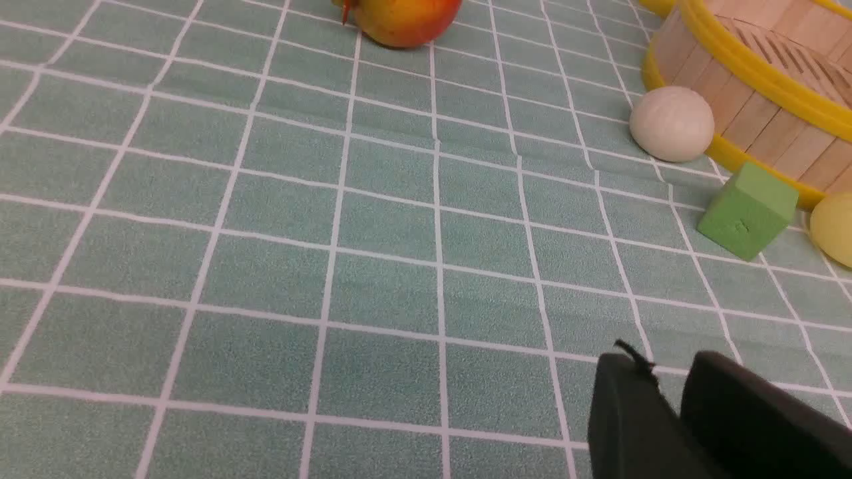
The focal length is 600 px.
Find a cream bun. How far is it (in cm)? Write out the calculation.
Location: (671, 124)
Edge pixels: (671, 86), (671, 161)
Span in the image = 161 - 86 = 75 px
Actual span ≈ 4.8 cm
Depth = focal length × actual span / span in the image = 600 × 4.8 / 75 = 38.4 cm
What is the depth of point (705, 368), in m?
0.107
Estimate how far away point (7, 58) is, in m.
0.281
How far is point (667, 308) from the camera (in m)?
0.293
